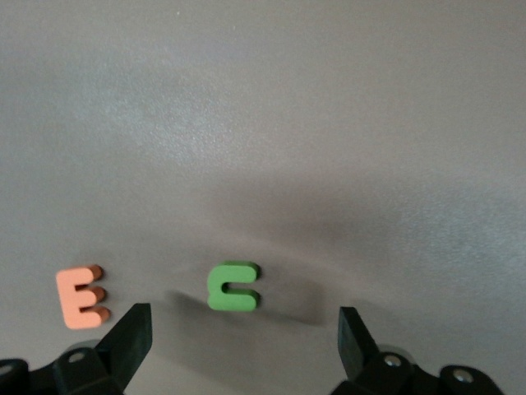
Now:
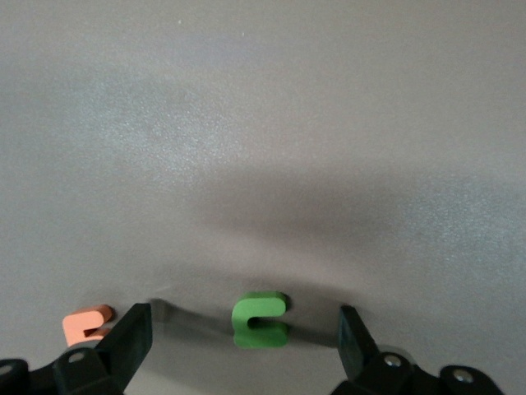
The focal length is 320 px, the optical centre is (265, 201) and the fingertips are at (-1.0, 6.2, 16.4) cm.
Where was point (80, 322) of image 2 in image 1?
[72, 278]
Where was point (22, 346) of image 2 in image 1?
[18, 297]
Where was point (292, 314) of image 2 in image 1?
[263, 283]
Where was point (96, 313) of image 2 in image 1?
[87, 271]
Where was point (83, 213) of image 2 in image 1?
[81, 180]
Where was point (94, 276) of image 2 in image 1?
[88, 238]
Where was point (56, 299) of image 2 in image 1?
[51, 257]
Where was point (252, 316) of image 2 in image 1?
[225, 281]
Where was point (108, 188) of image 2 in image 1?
[104, 159]
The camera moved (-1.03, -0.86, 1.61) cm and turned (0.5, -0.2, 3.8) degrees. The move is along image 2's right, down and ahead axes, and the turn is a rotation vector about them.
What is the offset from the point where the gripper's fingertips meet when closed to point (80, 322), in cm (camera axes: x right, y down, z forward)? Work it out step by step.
Match in image 1: (72, 278)
Lens distortion: small
With the camera's turn undone = (72, 278) rotated by (-0.5, 0.2, -3.8) degrees = (79, 293)
Parallax in y = 293 - 322 = -29 px
Pixels from centre = 293 - 201 = 92 px
Depth = (focal length · move down - pixels from centre · move ahead) / parallax = (320 · (-0.86) - 92 · 1.61) / (-29) = (-275.2 - 148.12) / (-29) = -423.32 / (-29) = 14.6 cm
Right of the camera ≈ -8.6 cm
Down from the camera ≈ 5.6 cm
From the fingertips = (right, down, depth) - fingertips = (-8.6, 5.6, 14.6) - (-1.0, 6.2, 16.4) = (-7.6, -0.6, -1.8) cm
Is that point where the fingertips would close? no
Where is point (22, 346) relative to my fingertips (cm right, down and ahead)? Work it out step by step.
Match in image 1: (18, 297)
Lens distortion: small
With the camera's turn undone = (18, 297) rotated by (-0.5, 0.2, -3.8) degrees = (26, 316)
Parallax in y = 316 - 346 = -30 px
Pixels from centre = 316 - 201 = 115 px
Depth = (focal length · move down - pixels from centre · move ahead) / parallax = (320 · (-0.86) - 115 · 1.61) / (-30) = (-275.2 - 185.15) / (-30) = -460.35 / (-30) = 15.3 cm
Right of the camera ≈ -11.8 cm
Down from the camera ≈ 7.0 cm
From the fingertips = (right, down, depth) - fingertips = (-11.8, 7.0, 15.3) - (-1.0, 6.2, 16.4) = (-10.8, 0.8, -1.1) cm
Is that point where the fingertips would close? no
